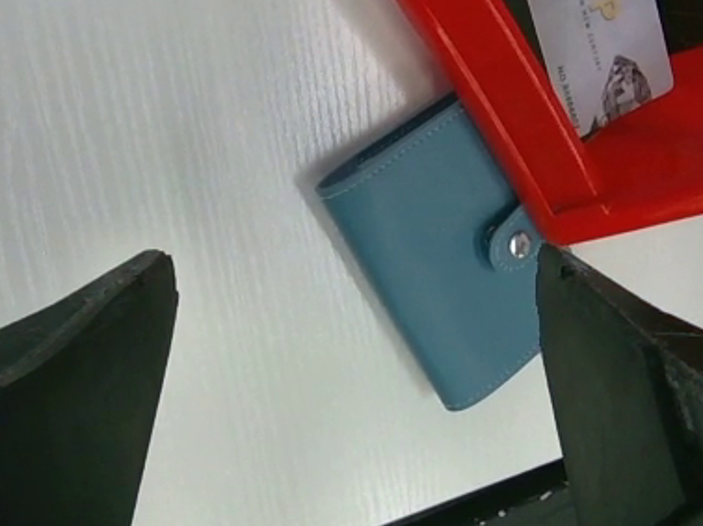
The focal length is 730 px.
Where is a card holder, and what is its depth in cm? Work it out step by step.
Location: (439, 233)
Edge pixels: (379, 298), (525, 211)
Size in pixels = sqrt((525 - 379)^2 + (298 - 211)^2) = 170 px
Actual size ≈ 6.2 cm
Depth = focal length * actual size / size in pixels = 730 * 6.2 / 170 = 26.6 cm
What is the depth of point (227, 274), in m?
0.250
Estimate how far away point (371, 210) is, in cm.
24.9
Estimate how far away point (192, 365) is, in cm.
25.1
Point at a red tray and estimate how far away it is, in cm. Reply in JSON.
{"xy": [696, 153], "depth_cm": 24.5}
